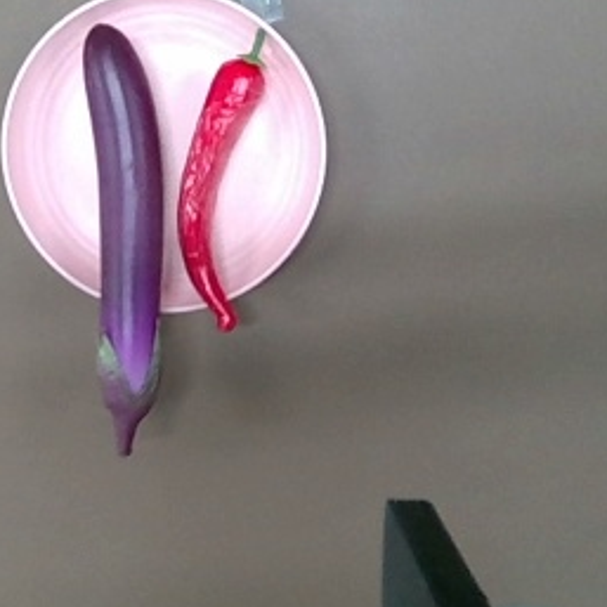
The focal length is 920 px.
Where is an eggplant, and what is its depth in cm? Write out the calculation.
Pixel: (123, 116)
Edges: (118, 30), (137, 427)
Size in pixels = √((137 - 118)² + (427 - 30)²) = 397 px
Real size ≈ 23.2 cm
Distance = focal length · real size / size in pixels = 920 · 23.2 / 397 = 53.8 cm
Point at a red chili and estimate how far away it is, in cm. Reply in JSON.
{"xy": [239, 81], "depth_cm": 53.2}
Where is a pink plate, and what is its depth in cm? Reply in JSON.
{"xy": [185, 31], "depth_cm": 55.6}
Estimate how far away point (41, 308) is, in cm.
59.9
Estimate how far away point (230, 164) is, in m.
0.561
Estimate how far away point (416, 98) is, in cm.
55.0
